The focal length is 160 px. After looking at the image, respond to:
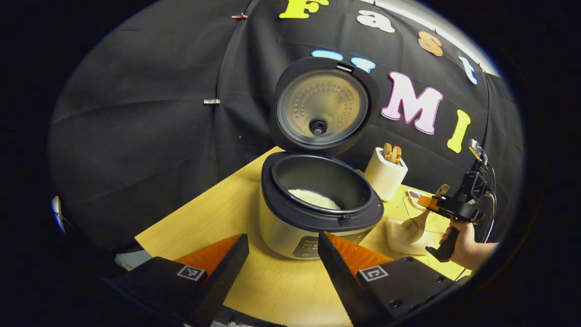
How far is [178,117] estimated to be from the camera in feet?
1.965

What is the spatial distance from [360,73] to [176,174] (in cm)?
90.3

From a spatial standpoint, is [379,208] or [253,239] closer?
[379,208]

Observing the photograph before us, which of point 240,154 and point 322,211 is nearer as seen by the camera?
point 322,211

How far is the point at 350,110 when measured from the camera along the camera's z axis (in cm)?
33.5

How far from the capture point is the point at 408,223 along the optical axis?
0.296 meters

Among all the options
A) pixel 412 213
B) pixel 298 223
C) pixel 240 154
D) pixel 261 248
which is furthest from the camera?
pixel 240 154

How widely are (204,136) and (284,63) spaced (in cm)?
65.1

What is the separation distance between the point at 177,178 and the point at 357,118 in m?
0.872

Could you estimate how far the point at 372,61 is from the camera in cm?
57.3

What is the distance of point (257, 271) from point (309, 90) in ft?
1.356

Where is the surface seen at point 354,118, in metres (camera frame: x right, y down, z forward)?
(0.156, -0.122, 0.350)

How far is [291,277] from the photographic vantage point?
23.0 centimetres

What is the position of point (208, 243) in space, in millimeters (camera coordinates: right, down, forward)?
(-167, 188, 260)

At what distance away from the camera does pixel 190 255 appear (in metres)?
0.083

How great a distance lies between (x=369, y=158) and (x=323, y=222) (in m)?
0.697

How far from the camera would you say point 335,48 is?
60.0cm

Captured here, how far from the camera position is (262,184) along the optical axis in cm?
27.3

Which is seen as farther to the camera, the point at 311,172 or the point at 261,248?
the point at 311,172

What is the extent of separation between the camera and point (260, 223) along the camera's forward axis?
278 mm

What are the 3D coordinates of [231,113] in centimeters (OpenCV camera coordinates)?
(-34.2, -32.9, 84.5)

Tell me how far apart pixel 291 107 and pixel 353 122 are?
6.22 inches

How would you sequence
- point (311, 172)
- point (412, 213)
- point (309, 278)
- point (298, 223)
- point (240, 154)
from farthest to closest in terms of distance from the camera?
point (240, 154), point (412, 213), point (311, 172), point (309, 278), point (298, 223)
